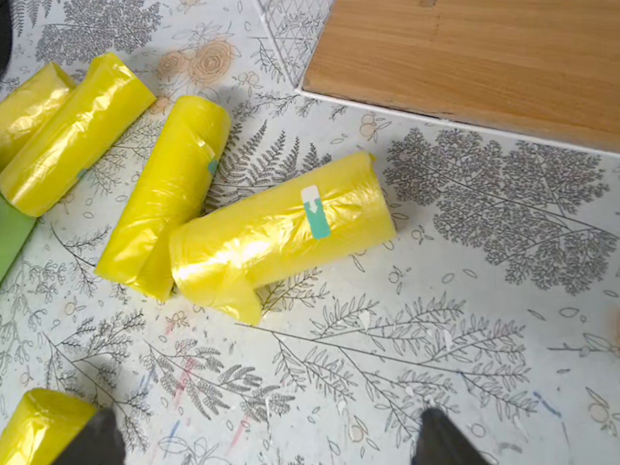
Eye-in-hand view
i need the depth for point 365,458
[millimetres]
Maybe 257 mm.

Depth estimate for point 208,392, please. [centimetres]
Somewhere near 28.7 cm.

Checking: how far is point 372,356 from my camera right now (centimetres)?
The depth is 27.0 cm.

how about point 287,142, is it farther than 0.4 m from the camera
no

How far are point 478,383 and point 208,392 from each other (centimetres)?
Best guess: 15.7 cm.

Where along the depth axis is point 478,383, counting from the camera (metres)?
Close to 0.254 m.

